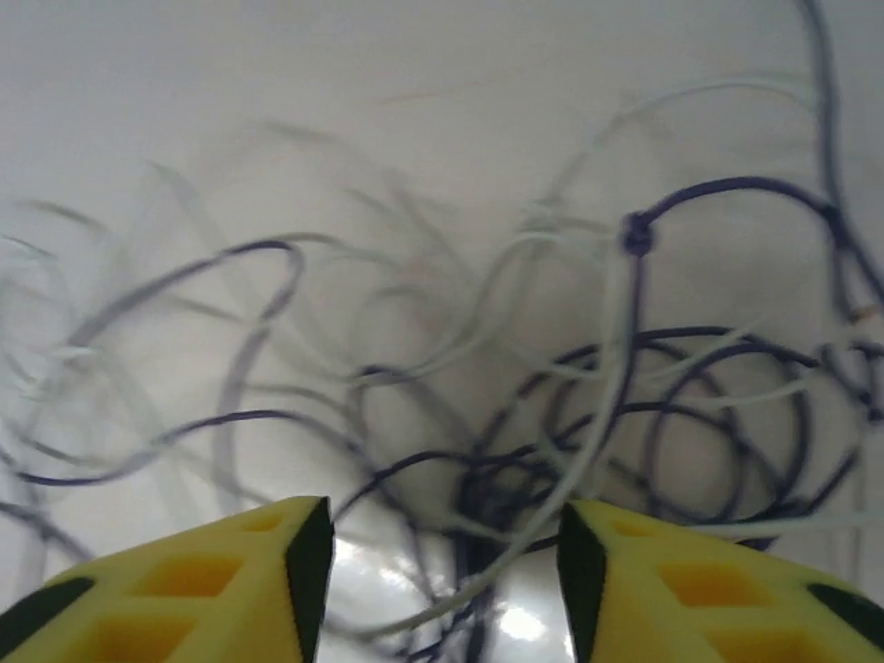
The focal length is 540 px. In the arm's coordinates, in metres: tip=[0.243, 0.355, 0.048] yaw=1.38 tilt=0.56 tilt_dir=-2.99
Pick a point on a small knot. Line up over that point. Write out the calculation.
Small knot: pixel (637, 238)
Spot straight below the gripper: (474, 485)
Offset right in the picture ≈ 0.037 m
Offset up in the picture ≈ 0.056 m
Picture right, in the arm's axes = (cos(yaw), sin(yaw)) = (cos(1.38), sin(1.38)) = (0.190, 0.982)
Picture up, in the arm's axes = (-sin(yaw), cos(yaw)) = (-0.982, 0.190)
Move = offset right · picture right + offset up · picture up = 0.037 · (0.190, 0.982) + 0.056 · (-0.982, 0.190) = (-0.048, 0.047) m
New position = tip + move = (0.243, 0.355) + (-0.048, 0.047) = (0.195, 0.402) m
Length of the move = √((-0.048)² + 0.047²) = 0.067 m
Lined up already (within 0.02 m)? 0.067 ≥ 0.02, so no
